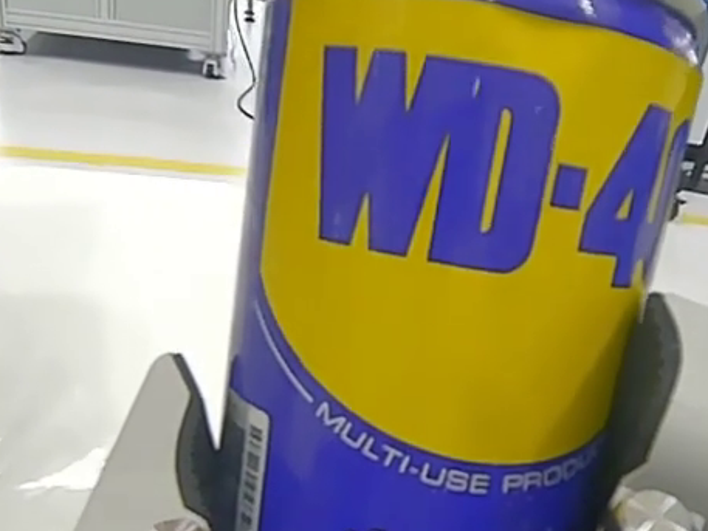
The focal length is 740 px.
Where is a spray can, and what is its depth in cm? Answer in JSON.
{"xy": [482, 65], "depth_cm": 8.0}
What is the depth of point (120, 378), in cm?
27.5
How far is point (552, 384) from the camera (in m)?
0.094
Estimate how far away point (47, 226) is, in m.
0.358
